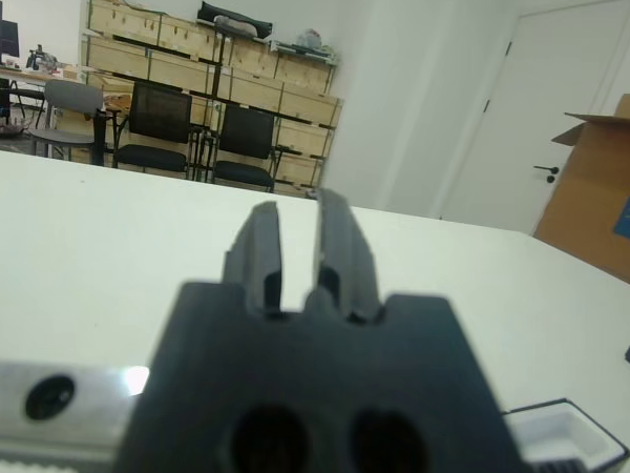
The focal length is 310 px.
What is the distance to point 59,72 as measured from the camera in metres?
2.598

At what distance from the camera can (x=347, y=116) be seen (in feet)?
8.599

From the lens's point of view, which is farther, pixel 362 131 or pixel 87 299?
pixel 362 131

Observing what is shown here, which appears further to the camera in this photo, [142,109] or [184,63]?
[184,63]

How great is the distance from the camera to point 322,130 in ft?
8.682

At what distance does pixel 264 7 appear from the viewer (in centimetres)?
268.8

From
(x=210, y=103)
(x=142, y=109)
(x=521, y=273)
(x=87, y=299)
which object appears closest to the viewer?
(x=87, y=299)

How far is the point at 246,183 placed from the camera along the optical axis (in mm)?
2321

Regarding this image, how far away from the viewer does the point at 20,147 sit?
7.461ft

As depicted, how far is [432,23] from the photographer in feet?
8.130

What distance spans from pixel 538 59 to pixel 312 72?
5.528ft

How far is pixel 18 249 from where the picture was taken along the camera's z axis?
0.264m

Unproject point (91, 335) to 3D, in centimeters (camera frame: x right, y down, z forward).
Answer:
(-15.0, 6.7, 19.9)

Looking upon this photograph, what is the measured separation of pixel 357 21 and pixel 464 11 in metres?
0.839

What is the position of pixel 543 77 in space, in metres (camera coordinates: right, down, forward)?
(1.583, -1.106, 2.212)

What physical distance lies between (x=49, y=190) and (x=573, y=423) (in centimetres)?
60.5

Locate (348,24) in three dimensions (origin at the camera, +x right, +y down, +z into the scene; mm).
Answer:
(284, -1831, 2669)

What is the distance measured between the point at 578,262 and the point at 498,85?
237.4 cm

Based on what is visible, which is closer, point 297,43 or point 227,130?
point 227,130

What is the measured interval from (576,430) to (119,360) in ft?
1.000

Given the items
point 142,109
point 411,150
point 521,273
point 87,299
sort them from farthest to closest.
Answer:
point 411,150 > point 142,109 > point 521,273 > point 87,299

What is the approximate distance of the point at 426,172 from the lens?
114.28 inches

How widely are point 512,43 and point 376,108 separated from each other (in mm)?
1130
